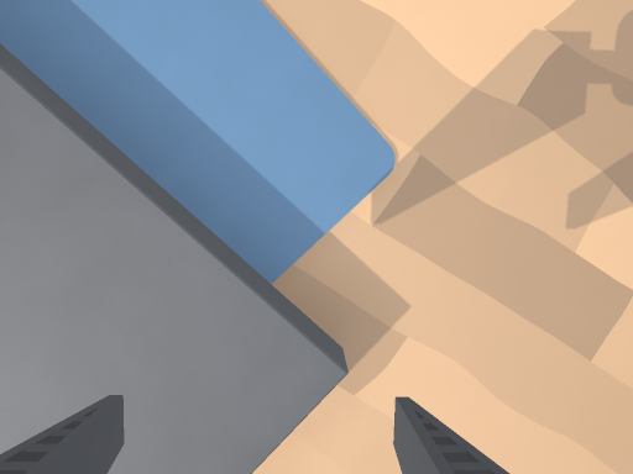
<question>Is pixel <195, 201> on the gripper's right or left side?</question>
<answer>Left</answer>
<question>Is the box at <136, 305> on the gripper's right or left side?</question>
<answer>Left</answer>
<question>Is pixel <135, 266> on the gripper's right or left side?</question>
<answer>Left</answer>
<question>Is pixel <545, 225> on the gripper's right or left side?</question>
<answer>Right</answer>
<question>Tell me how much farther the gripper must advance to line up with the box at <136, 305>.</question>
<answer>~5.6 centimetres</answer>
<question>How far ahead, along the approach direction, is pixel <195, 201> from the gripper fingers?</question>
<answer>~8.8 centimetres</answer>
